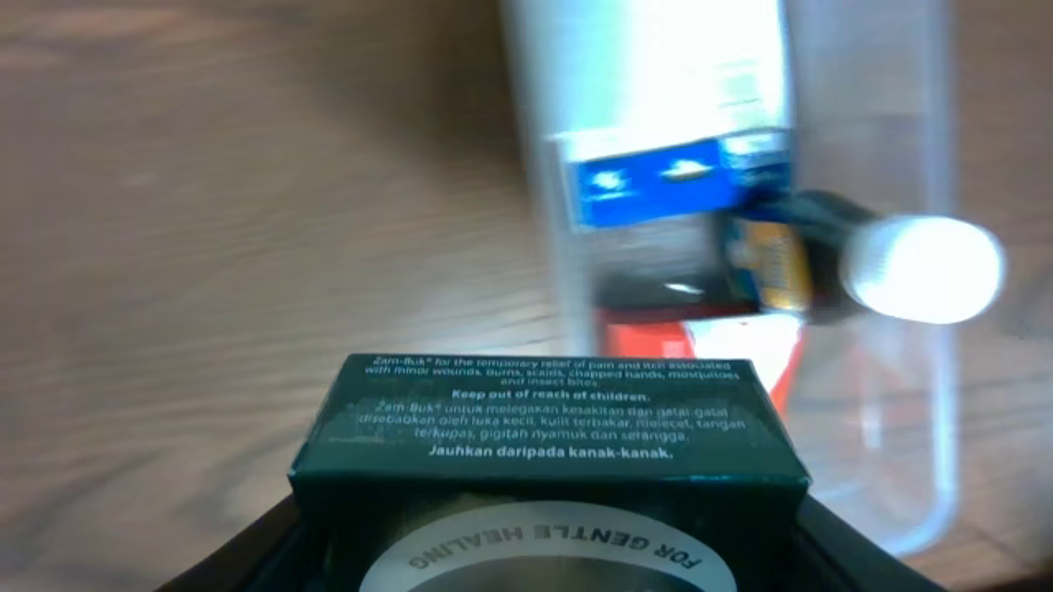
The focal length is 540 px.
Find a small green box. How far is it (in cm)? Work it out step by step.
Pixel: (547, 438)
Edges: (290, 472), (807, 474)
Size in the image = sqrt((807 - 290)**2 + (474 - 472)**2) = 517 px
Physical size ~ 6.2 cm
Distance from the camera = focal length * physical size / size in the image = 540 * 6.2 / 517 = 6.5 cm
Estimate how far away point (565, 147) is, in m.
0.232
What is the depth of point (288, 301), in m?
0.255
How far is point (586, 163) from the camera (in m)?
0.229
